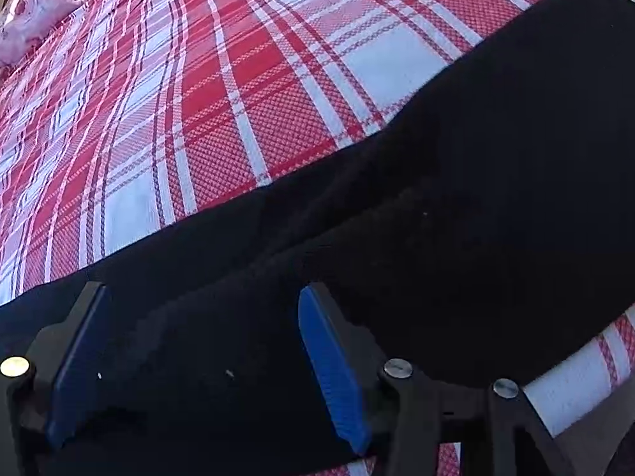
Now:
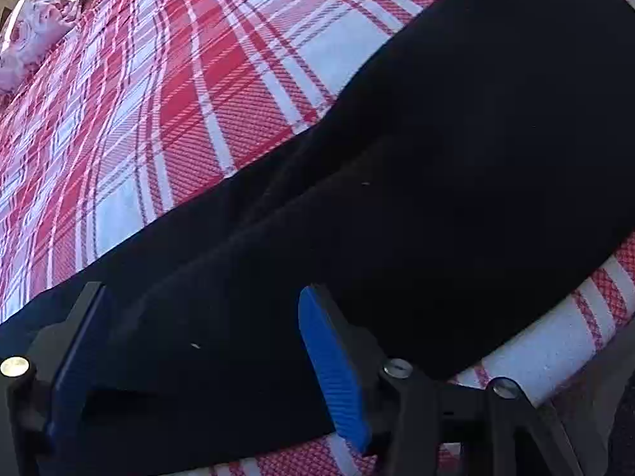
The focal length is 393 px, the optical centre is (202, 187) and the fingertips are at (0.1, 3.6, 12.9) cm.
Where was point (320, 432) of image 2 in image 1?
[340, 461]
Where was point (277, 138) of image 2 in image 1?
[317, 149]
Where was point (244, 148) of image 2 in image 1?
[280, 156]
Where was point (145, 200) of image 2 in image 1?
[163, 198]
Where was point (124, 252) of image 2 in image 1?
[135, 253]
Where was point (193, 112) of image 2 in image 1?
[221, 109]
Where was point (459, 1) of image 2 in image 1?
[519, 36]
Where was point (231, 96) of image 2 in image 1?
[266, 97]
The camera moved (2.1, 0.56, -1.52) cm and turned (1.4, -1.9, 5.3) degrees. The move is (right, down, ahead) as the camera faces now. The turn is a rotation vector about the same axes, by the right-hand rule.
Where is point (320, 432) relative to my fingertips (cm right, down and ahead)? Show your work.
In image 1: (340, 461)
Lens distortion: too large to triangulate
Estimated depth ~ 12.8 cm
Right of the camera ~ 4.7 cm
Down from the camera ~ 9.7 cm
From the fingertips = (right, down, depth) - fingertips = (4.7, 9.7, 12.8) - (0.1, 3.6, 12.9) = (4.6, 6.1, -0.1) cm
Would the fingertips close on that exact spot? no
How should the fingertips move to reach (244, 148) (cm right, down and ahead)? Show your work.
In image 1: (280, 156)
Lens distortion: small
With the camera's turn undone = (280, 156) rotated by (-1.4, 1.9, -5.3) degrees = (291, 158)
Parallax in x = 291 - 244 = 47 px
Pixels from centre = 291 - 202 = 89 px
Depth = (focal length * move right - pixels from centre * move ahead) / parallax = (393 * 2.1 - 89 * (-1.52)) / 47 = (825.3 - (-135.28)) / 47 = 960.58 / 47 = 20.4 cm
Right of the camera = (x - centre x) * depth / focal length = (244 - 202) * 20.4 / 393 = 2.2 cm
Down from the camera = (y - centre y) * depth / focal length = (148 - 187) * 20.4 / 393 = -2.0 cm
From the fingertips = (right, down, depth) - fingertips = (2.2, -2.0, 20.4) - (0.1, 3.6, 12.9) = (2.1, -5.6, 7.5) cm
Would the fingertips close on that exact spot? no
